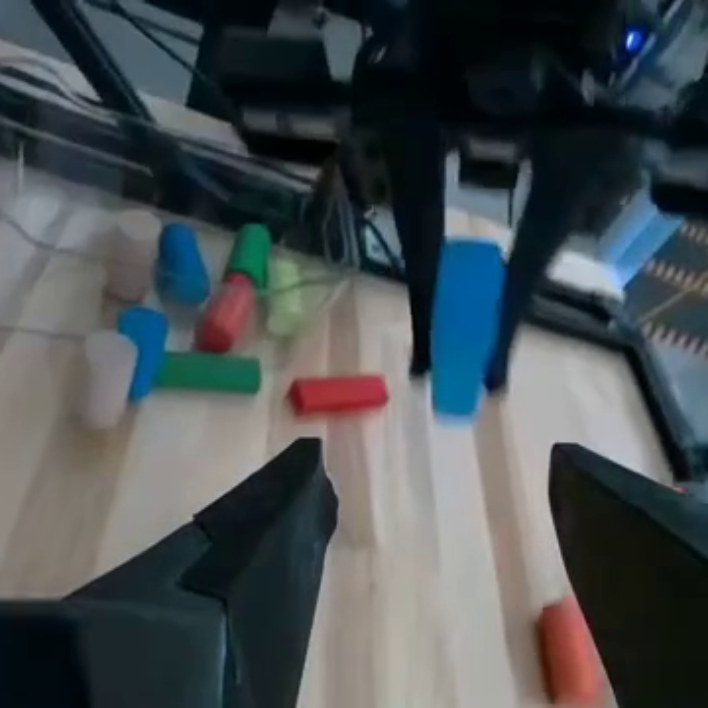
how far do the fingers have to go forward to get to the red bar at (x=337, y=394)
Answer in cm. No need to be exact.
35 centimeters.

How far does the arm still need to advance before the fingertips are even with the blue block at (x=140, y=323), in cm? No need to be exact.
28 centimeters.

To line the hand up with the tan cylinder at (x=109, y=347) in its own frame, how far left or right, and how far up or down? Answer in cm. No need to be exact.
Left 17 centimeters / down 7 centimeters.

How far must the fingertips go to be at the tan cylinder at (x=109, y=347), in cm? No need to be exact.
31 centimeters.

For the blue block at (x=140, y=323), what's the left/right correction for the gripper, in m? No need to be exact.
Left 0.16 meters.

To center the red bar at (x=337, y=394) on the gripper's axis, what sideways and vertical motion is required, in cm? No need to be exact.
Left 5 centimeters / down 14 centimeters.

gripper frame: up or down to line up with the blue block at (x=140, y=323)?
Down.

